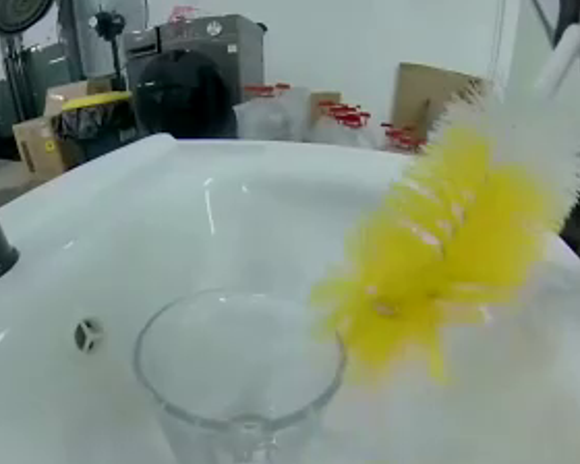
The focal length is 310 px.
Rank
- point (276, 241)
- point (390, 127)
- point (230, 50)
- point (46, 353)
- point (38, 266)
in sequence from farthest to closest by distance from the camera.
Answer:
point (390, 127) → point (230, 50) → point (276, 241) → point (38, 266) → point (46, 353)

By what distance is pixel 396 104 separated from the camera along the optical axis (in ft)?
6.752

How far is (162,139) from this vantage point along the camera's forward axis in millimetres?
376

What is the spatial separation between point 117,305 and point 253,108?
1474mm

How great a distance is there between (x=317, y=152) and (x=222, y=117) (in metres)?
1.367

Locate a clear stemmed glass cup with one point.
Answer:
(239, 363)

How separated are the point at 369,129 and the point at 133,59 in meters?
1.231

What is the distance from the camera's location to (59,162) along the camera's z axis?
2.044 m

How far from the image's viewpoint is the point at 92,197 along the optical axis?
0.705ft

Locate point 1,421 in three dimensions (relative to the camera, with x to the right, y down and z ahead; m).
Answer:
(-0.107, 0.063, 0.071)

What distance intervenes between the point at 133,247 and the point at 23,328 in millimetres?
85

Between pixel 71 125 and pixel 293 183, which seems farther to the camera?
pixel 71 125

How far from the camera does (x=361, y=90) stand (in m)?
2.105

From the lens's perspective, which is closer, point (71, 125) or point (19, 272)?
point (19, 272)

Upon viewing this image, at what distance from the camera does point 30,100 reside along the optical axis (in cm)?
258.0

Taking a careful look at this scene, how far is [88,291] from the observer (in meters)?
0.144

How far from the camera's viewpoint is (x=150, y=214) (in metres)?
0.216

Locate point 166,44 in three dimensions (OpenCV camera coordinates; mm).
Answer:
(-567, -957, 1455)
